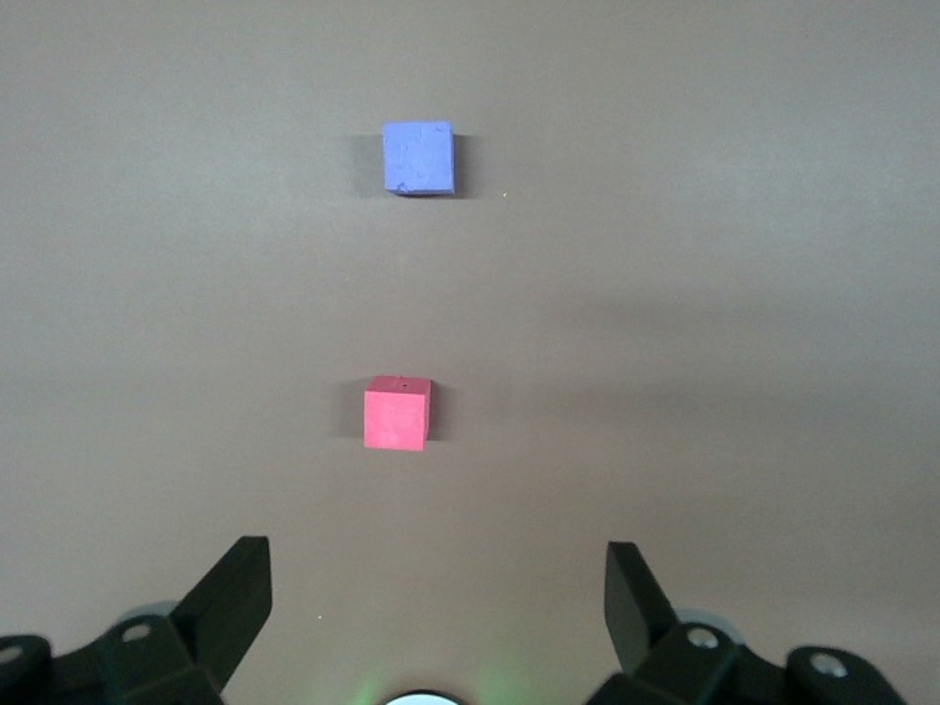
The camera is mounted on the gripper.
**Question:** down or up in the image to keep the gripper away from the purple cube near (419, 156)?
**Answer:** down

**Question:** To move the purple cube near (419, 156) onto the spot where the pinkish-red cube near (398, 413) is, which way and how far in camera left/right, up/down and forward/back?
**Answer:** left 25 mm, then down 237 mm, then forward 52 mm

